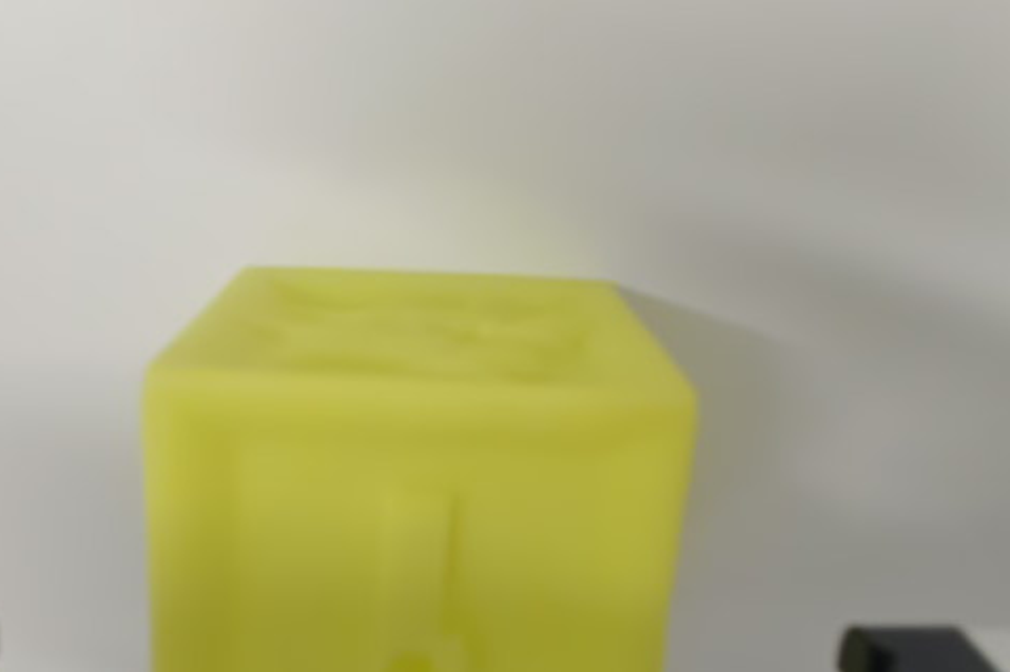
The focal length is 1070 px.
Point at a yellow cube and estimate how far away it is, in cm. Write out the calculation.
Position in the image: (416, 475)
Opposite edges: (151, 547), (671, 575)
Size in the image = sqrt((671 - 151)^2 + (575 - 547)^2) = 521 px
Actual size: about 5.3 cm
Distance from the camera = focal length * actual size / size in the image = 1070 * 5.3 / 521 = 10.9 cm
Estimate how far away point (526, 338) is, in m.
0.124
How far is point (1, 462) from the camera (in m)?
0.160
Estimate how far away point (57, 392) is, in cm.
15.8
